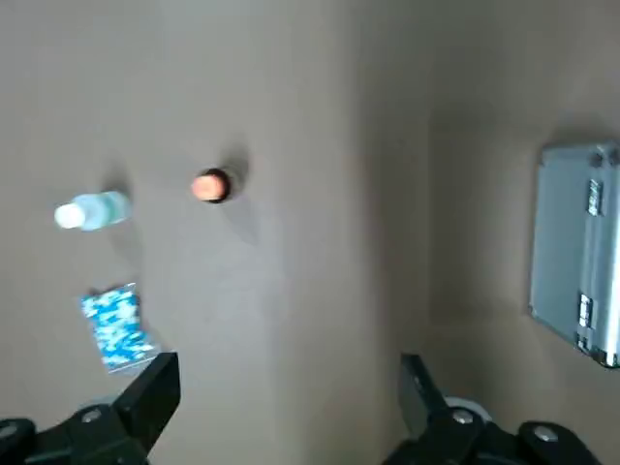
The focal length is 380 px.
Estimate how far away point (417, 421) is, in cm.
11.4
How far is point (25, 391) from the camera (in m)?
0.597
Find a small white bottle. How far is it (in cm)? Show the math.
Position in the image: (91, 212)
Opposite edges: (90, 193), (94, 230)
Size in pixels = √((94 − 90)² + (230 − 193)²) = 37 px
Real size ≈ 4.8 cm
Distance from the camera = focal length × real size ÷ size in pixels = 380 × 4.8 ÷ 37 = 49.3 cm
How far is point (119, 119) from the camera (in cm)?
52.2
